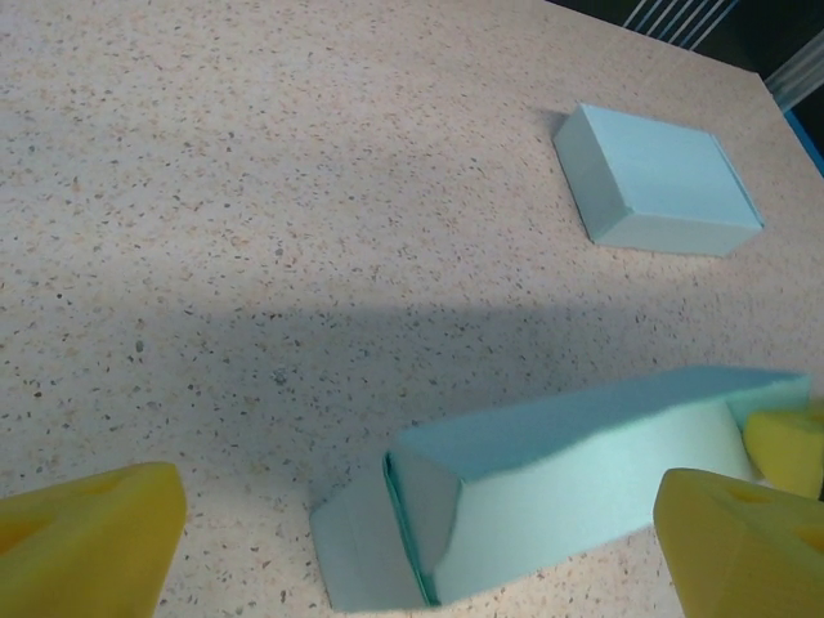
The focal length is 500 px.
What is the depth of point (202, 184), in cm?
27.6
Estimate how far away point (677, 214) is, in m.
0.364
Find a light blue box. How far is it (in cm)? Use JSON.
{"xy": [657, 186], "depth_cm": 37.0}
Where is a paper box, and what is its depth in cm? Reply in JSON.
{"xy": [482, 498], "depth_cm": 12.5}
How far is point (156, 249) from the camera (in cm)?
25.0
